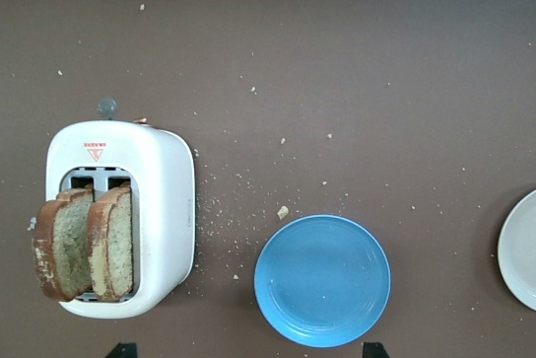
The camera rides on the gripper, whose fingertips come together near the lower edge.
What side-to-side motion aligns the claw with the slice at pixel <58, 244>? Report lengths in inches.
It's 8in to the left.
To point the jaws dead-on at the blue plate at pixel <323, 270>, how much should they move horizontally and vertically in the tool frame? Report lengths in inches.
Shift 3in to the right and 3in down.
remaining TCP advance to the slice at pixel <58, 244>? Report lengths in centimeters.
19cm forward.
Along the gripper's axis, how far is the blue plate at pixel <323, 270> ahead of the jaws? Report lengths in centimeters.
Approximately 40cm.
